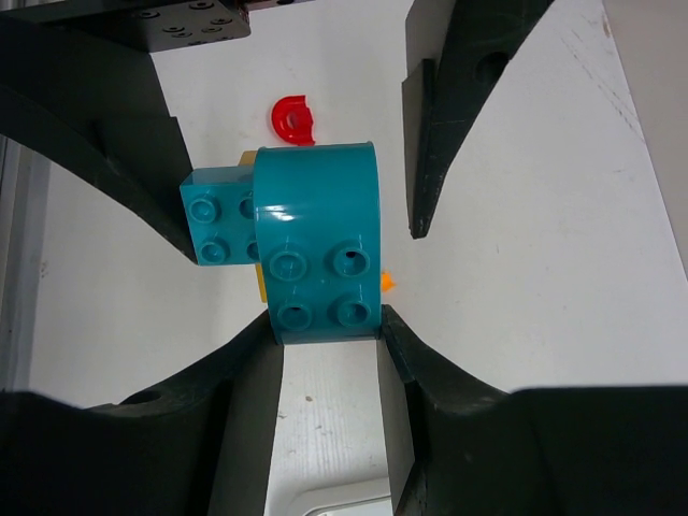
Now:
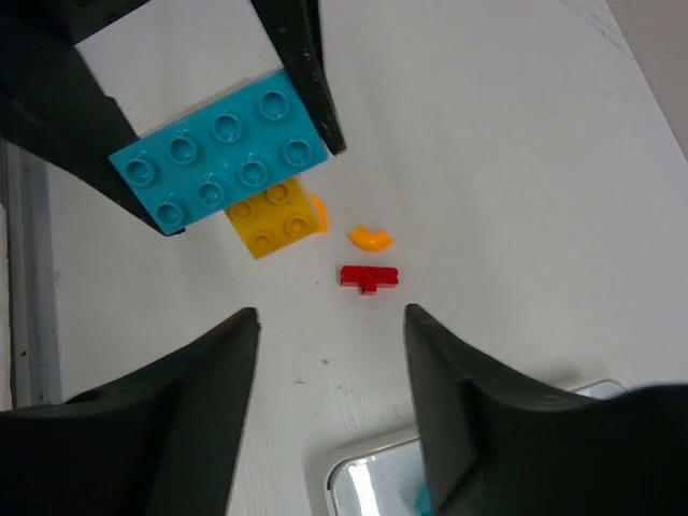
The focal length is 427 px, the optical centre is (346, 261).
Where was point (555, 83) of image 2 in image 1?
[570, 152]
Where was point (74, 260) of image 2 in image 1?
[65, 252]
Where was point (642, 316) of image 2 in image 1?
hidden
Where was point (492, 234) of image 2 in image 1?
[490, 293]
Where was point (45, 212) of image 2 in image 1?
[42, 195]
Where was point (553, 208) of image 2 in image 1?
[550, 275]
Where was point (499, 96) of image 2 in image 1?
[516, 155]
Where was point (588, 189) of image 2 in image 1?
[585, 263]
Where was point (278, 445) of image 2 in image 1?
hidden
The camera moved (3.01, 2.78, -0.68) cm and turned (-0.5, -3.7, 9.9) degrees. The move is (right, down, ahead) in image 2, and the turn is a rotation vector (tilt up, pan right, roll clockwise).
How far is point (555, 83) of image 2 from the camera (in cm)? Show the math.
Same point in image 1: (570, 152)
Lens distortion: small
Corrected for the turn = (570, 152) rotated by (0.5, 3.7, -9.9) degrees = (583, 103)
Parallax in x = 583 − 555 = 28 px
Pixels from centre = 583 − 346 = 237 px
Depth = (focal length × move right − pixels from centre × move ahead) ÷ parallax = (427 × 3.01 − 237 × (-0.68)) ÷ 28 = (1285.27 − (-161.16)) ÷ 28 = 1446.43 ÷ 28 = 51.7 cm
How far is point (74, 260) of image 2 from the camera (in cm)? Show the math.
Same point in image 1: (65, 252)
Lens distortion: small
Corrected for the turn = (65, 252) rotated by (0.5, 3.7, -9.9) degrees = (105, 293)
Parallax in y = 293 − 260 = 33 px
Pixels from centre = 293 − 261 = 32 px
Depth = (focal length × move down − pixels from centre × move ahead) ÷ parallax = (427 × 2.78 − 32 × (-0.68)) ÷ 33 = (1187.06 − (-21.76)) ÷ 33 = 1208.82 ÷ 33 = 36.6 cm
